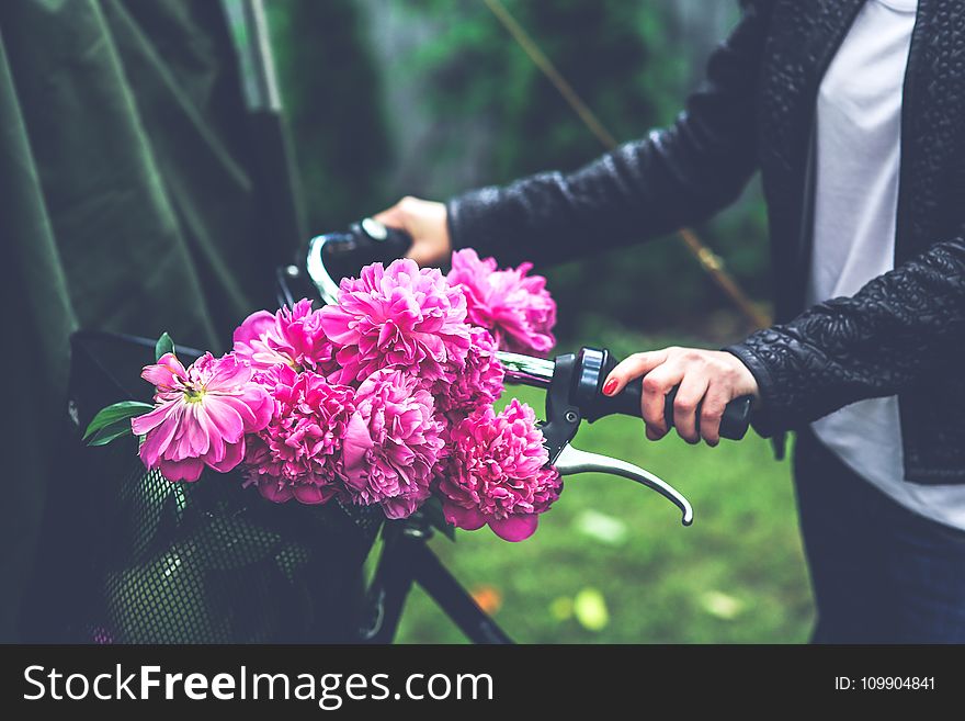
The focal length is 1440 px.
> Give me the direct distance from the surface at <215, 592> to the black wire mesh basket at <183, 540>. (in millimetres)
47 mm
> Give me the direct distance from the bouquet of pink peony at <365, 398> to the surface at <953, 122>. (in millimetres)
522 mm
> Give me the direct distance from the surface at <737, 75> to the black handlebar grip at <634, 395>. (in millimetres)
433 mm
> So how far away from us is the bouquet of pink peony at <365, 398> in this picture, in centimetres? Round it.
99 cm
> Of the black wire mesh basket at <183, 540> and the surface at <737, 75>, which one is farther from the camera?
the surface at <737, 75>
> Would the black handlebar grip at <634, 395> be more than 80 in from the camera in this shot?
no
